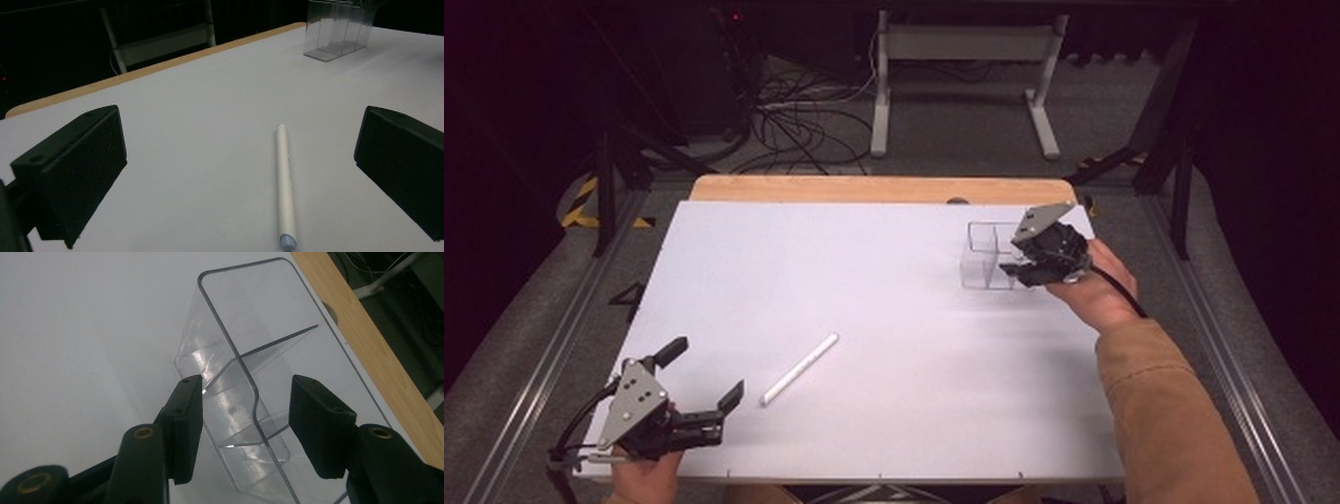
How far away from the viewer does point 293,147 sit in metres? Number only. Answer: 0.268
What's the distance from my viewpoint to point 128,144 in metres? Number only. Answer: 0.303
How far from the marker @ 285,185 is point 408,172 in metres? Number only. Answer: 0.150
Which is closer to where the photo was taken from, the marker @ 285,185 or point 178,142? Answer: marker @ 285,185
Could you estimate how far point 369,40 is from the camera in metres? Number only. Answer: 0.524
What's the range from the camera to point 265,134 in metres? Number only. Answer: 0.292
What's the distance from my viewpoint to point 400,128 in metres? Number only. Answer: 0.071
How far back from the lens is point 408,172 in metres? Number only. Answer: 0.070
